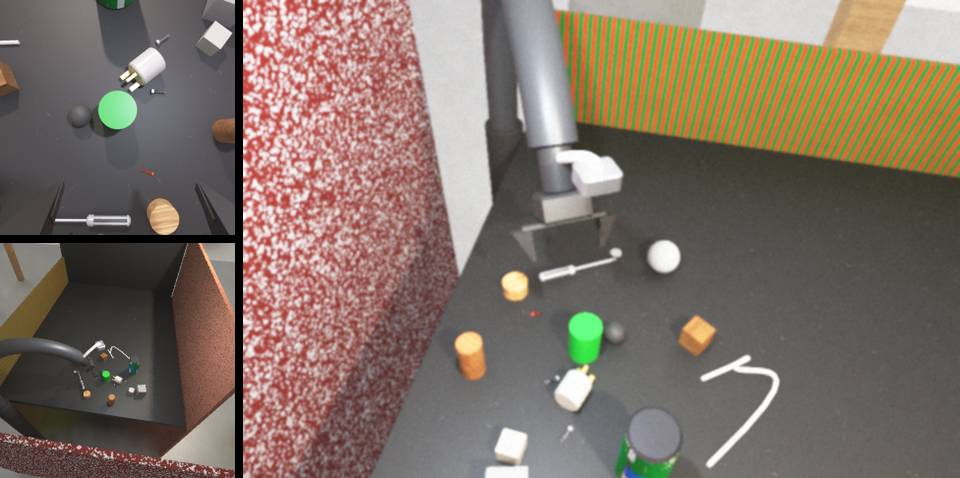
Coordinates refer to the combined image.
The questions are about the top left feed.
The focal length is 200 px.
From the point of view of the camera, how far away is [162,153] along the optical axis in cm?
30.5

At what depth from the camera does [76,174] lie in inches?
11.79

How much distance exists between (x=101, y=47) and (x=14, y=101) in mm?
157

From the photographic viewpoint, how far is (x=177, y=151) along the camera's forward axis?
0.306 metres

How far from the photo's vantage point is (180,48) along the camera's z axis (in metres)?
0.316

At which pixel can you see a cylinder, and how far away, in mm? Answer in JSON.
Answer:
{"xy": [117, 110], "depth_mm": 243}

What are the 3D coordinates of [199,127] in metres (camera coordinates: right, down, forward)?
(0.128, 0.015, 0.309)

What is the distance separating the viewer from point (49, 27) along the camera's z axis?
31.2cm

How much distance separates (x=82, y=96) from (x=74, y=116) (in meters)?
0.046

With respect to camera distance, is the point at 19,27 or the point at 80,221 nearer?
the point at 80,221

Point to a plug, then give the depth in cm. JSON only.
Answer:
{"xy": [145, 68], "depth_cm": 27.1}

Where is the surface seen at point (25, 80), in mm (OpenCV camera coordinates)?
(-141, -56, 306)

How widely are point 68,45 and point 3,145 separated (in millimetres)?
181

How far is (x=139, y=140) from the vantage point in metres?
0.305

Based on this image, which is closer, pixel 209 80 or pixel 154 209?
pixel 154 209

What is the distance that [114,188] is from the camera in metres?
0.300

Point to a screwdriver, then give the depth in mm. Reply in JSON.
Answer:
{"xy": [101, 220], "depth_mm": 281}

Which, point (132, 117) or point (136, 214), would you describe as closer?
point (132, 117)

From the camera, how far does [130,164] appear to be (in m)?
0.303

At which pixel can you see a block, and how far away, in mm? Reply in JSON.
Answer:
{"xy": [213, 39], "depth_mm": 287}

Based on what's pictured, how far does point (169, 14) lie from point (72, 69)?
177mm

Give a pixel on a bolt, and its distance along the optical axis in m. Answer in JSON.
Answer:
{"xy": [148, 172], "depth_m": 0.299}
